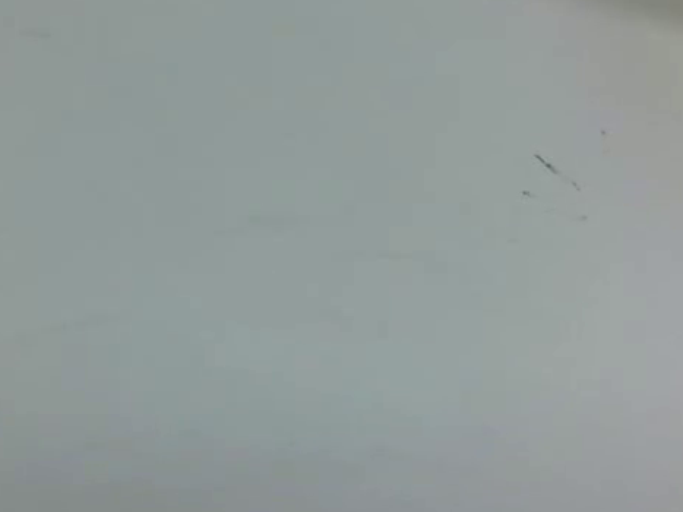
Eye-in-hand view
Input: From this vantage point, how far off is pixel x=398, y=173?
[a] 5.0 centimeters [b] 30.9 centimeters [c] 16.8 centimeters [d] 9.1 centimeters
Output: b
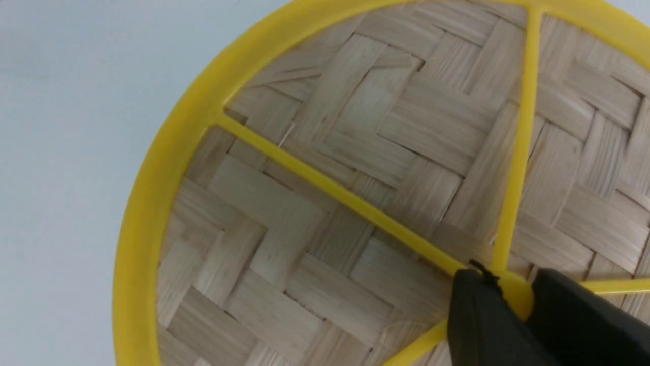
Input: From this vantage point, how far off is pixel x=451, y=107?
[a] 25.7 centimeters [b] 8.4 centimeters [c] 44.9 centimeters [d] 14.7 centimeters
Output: d
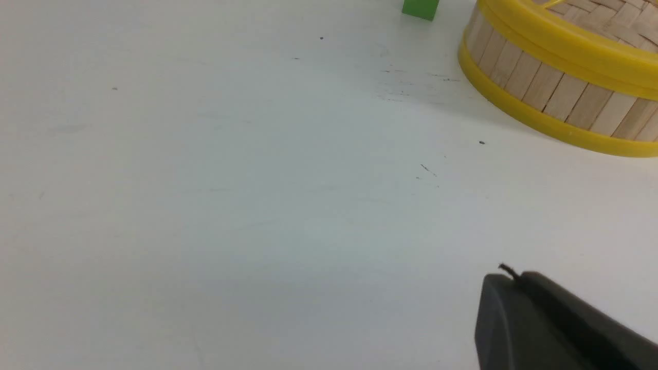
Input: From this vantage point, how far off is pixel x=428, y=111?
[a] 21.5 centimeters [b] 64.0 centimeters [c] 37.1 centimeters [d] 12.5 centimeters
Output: c
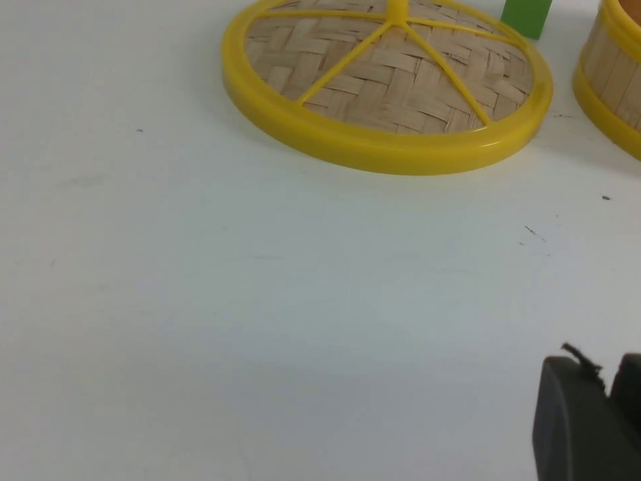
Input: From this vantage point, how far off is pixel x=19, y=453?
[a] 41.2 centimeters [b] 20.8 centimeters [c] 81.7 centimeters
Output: b
